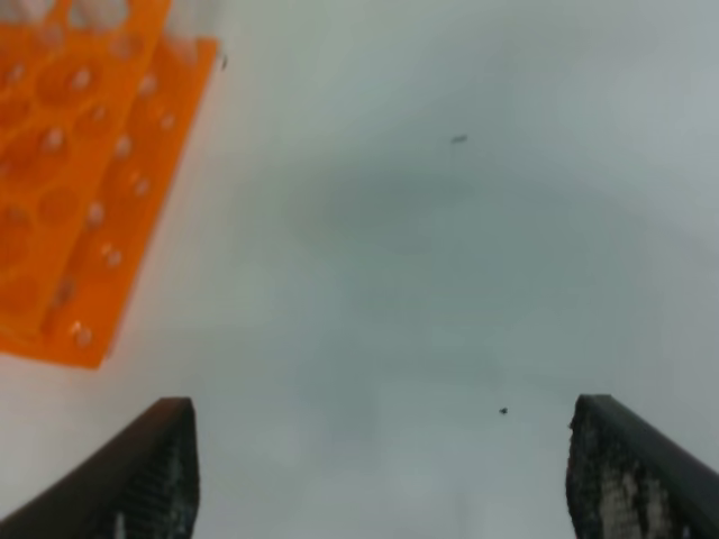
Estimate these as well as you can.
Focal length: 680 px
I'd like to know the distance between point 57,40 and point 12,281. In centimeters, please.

approx. 11.0 cm

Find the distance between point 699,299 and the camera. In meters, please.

approx. 0.277 m

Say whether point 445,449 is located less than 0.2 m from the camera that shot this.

no

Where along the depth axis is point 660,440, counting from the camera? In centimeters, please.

approx. 10.1 cm

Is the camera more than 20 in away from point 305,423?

no

